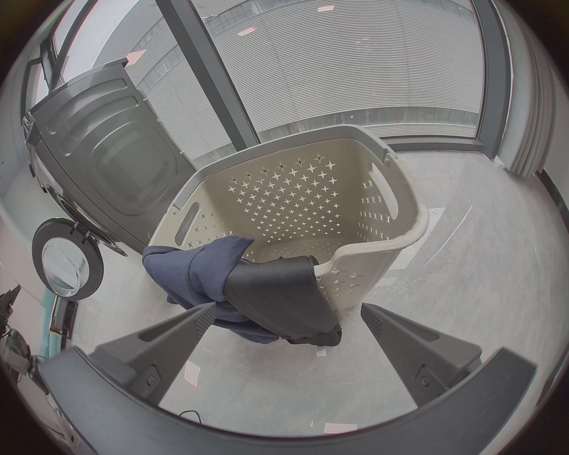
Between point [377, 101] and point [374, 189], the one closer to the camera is point [374, 189].
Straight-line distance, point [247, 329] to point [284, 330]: 8.5 cm.
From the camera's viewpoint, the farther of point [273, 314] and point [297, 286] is point [273, 314].
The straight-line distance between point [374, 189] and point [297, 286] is 19.6 cm.
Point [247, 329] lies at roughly 26.6 cm from the camera.
